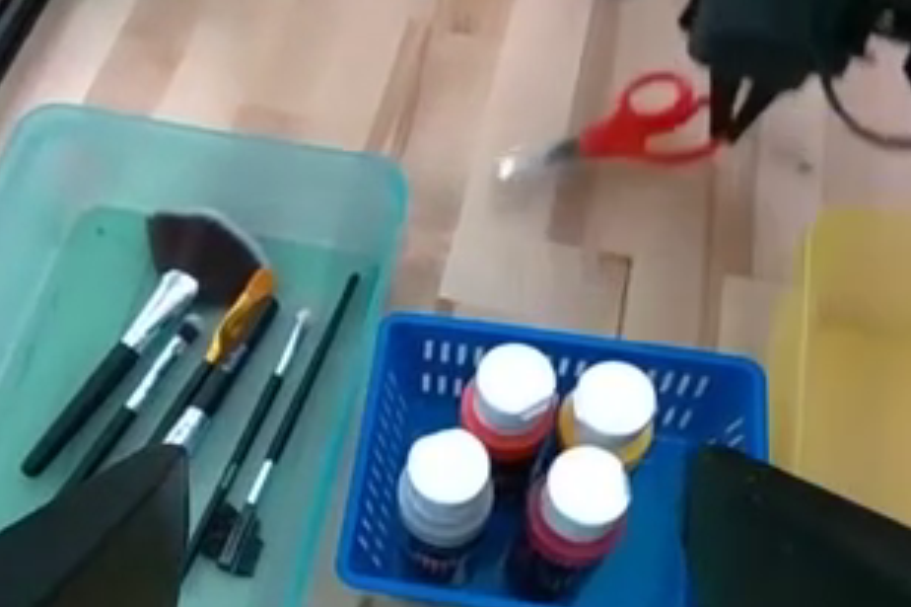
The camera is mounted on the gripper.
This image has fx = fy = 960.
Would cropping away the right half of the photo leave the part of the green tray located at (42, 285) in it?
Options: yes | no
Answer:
yes
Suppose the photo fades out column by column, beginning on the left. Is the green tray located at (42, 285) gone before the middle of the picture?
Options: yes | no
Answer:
yes
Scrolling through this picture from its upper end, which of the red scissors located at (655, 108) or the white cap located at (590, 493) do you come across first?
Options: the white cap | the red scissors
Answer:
the red scissors
